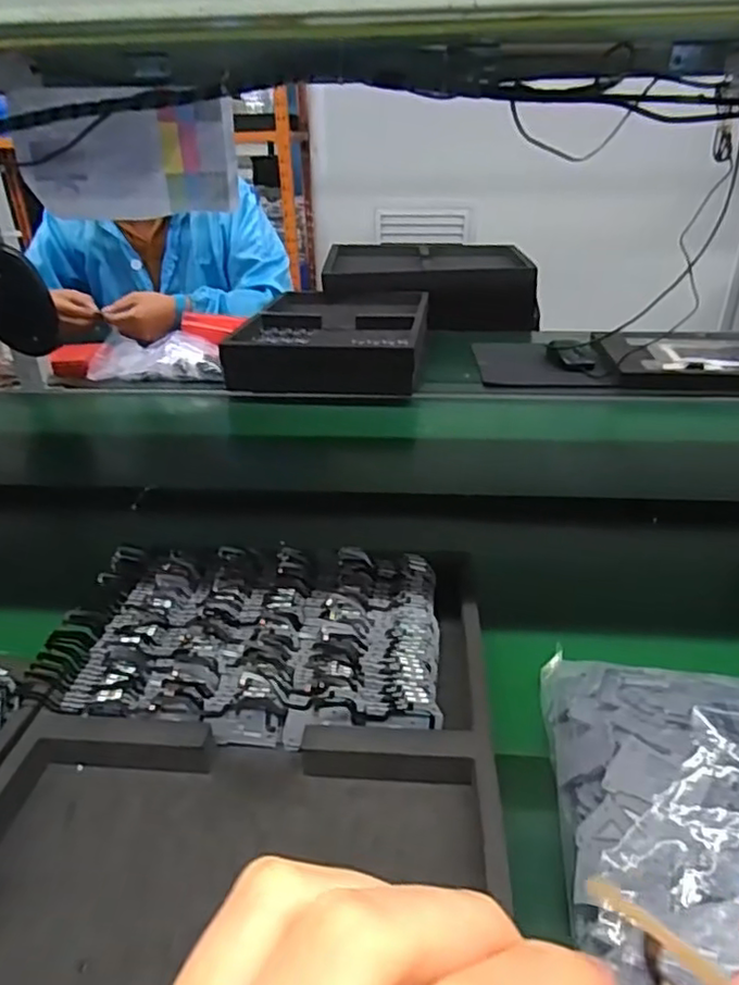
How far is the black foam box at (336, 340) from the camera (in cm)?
110.1
